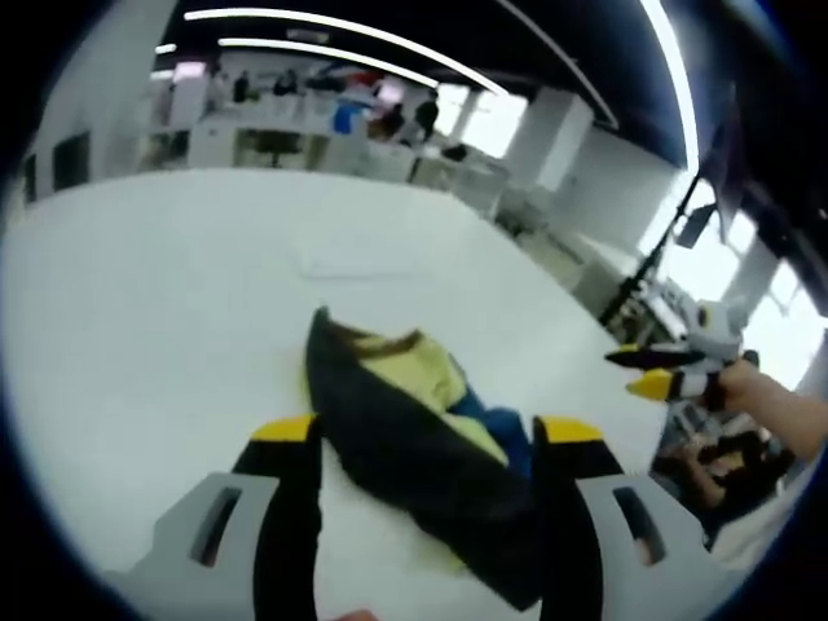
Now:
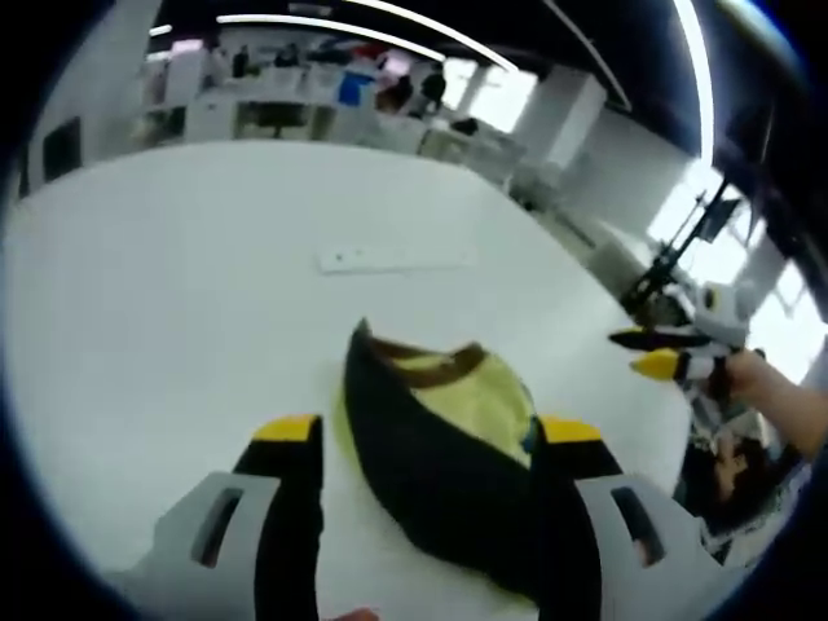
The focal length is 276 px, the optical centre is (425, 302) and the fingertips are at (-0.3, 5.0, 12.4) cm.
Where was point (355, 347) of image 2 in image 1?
[315, 331]
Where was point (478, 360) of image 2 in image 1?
[418, 342]
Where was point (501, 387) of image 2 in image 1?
[436, 364]
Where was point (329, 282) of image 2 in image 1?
[307, 284]
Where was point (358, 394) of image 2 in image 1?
[319, 370]
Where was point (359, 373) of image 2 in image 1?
[320, 352]
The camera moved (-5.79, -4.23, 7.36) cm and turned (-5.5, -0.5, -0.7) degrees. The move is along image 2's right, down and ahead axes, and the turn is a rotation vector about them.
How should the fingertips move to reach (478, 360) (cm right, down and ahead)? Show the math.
Match in image 1: (418, 342)
Lens distortion: small
Without the rotation = (418, 342) rotated by (5.5, 0.5, 0.7) degrees = (420, 315)
Shift in x = 420 - 478 = -58 px
Pixels from centre = 420 - 425 = -5 px
Depth = (focal length * move right - pixels from centre * move ahead) / shift = (276 * (-5.79) - (-5) * 7.36) / (-58) = (-1598.04 - (-36.8)) / (-58) = -1561.24 / (-58) = 26.9 cm
Right of the camera ≈ 5.3 cm
Down from the camera ≈ 5.8 cm
Offset = (right, down, depth) - fingertips = (5.3, 5.8, 26.9) - (-0.3, 5.0, 12.4) = (5.6, 0.8, 14.5) cm
Between the fingers? no
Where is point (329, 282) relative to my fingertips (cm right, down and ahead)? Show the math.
Match in image 1: (307, 284)
Lens distortion: small
Without the rotation = (307, 284) rotated by (5.5, 0.5, 0.7) degrees = (309, 256)
Shift in y = 256 - 282 = -26 px
Pixels from centre = 256 - 302 = -46 px
Depth = (focal length * move down - pixels from centre * move ahead) / shift = (276 * (-4.23) - (-46) * 7.36) / (-26) = (-1167.48 - (-338.56)) / (-26) = -828.92 / (-26) = 31.9 cm
Right of the camera ≈ -11.6 cm
Down from the camera ≈ -2.4 cm
Offset = (right, down, depth) - fingertips = (-11.6, -2.4, 31.9) - (-0.3, 5.0, 12.4) = (-11.3, -7.4, 19.5) cm
Between the fingers? no
